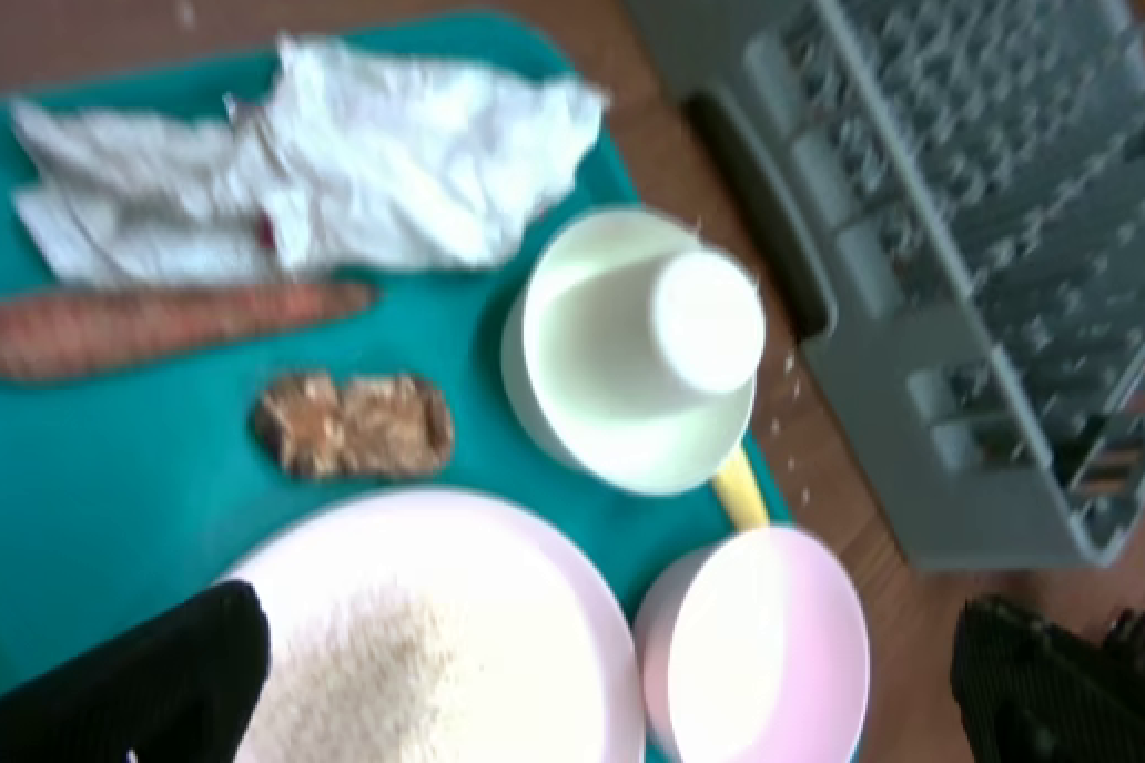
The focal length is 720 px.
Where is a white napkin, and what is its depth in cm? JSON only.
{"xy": [396, 165], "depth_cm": 25.5}
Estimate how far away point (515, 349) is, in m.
0.280
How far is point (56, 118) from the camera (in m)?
0.219
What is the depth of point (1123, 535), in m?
0.383
